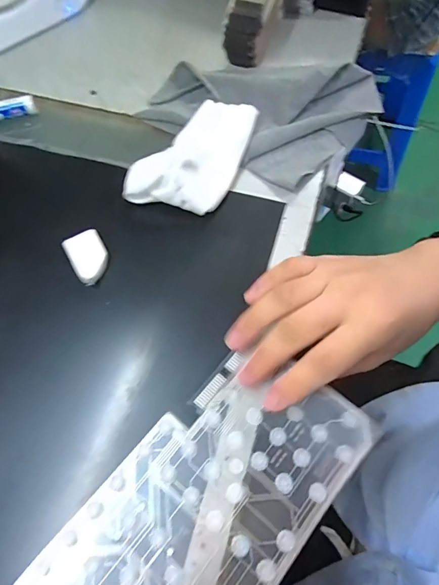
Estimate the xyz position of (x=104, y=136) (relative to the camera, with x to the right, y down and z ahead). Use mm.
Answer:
(-108, -147, 367)

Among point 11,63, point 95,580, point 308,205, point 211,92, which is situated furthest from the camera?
point 11,63

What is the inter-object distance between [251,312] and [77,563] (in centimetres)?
17.5

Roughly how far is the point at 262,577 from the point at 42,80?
47.9cm

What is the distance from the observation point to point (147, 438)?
0.814 feet

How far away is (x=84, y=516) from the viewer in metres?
0.231

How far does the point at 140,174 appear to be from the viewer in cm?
31.4

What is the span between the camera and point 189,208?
1.037ft

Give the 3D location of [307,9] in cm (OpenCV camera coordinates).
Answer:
(9.7, -31.4, 43.2)

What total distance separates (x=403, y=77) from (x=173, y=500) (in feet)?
4.269

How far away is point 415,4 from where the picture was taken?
0.917 m

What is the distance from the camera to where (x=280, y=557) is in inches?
8.75

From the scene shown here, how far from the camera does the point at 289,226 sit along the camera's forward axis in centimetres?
32.1

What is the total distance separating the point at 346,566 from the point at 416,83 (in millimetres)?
1281

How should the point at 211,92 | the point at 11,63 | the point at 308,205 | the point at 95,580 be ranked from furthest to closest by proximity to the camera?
the point at 11,63, the point at 211,92, the point at 308,205, the point at 95,580

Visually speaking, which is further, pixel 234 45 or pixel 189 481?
pixel 234 45

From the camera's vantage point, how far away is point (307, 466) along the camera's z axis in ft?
0.796

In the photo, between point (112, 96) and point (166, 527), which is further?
point (112, 96)

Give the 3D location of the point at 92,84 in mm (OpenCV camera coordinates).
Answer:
(-133, -217, 407)

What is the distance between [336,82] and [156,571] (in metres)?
0.416

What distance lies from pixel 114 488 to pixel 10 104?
35.0 cm

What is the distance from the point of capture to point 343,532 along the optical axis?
1.195 ft

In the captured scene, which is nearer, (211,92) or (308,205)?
(308,205)
